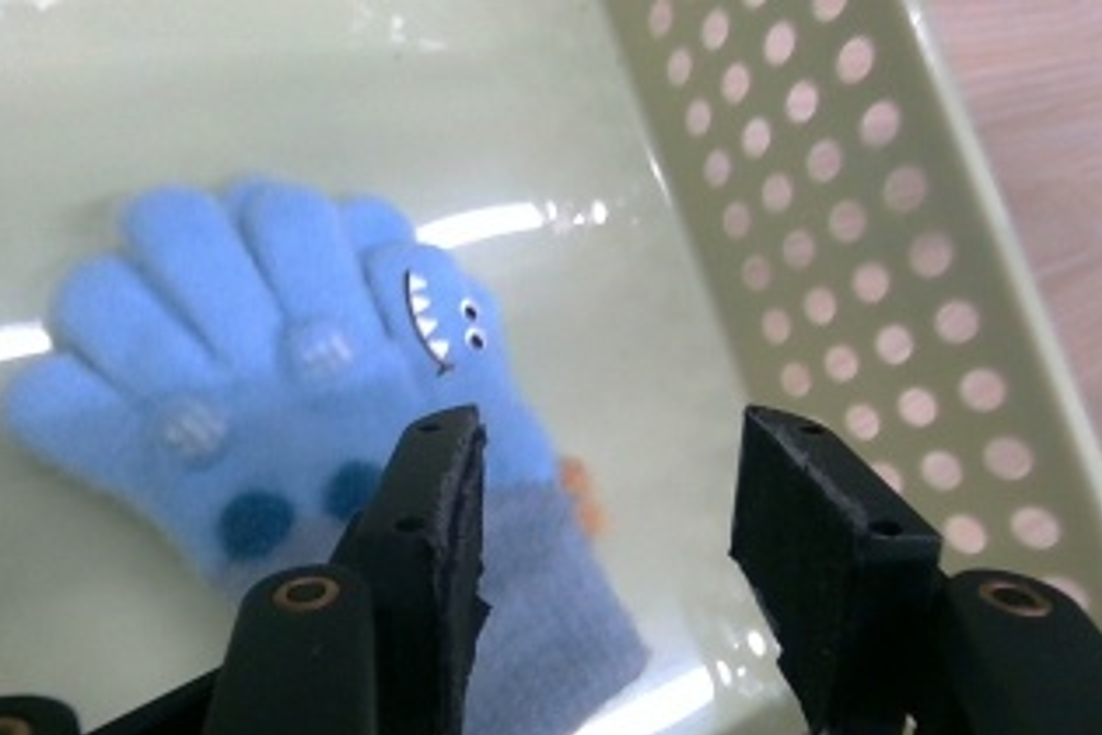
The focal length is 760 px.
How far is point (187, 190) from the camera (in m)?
0.156
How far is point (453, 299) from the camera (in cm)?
17.0
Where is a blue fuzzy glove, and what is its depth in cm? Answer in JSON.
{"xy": [281, 330], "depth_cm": 15.3}
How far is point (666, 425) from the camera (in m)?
0.207
